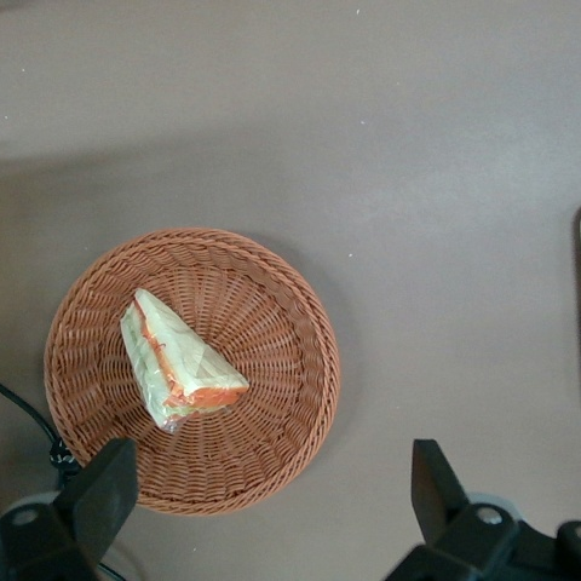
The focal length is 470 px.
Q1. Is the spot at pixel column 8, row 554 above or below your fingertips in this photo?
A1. below

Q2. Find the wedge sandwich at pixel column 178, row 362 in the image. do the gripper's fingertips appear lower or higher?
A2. lower

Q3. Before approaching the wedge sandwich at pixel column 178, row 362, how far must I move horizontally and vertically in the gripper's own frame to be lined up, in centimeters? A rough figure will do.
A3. left 10cm, down 4cm

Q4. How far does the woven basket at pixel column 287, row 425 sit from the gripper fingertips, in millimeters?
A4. 354mm

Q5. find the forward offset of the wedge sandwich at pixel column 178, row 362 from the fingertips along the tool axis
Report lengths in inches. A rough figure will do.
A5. 9in

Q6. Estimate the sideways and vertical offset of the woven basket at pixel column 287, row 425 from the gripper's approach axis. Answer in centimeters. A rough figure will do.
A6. left 1cm, down 14cm

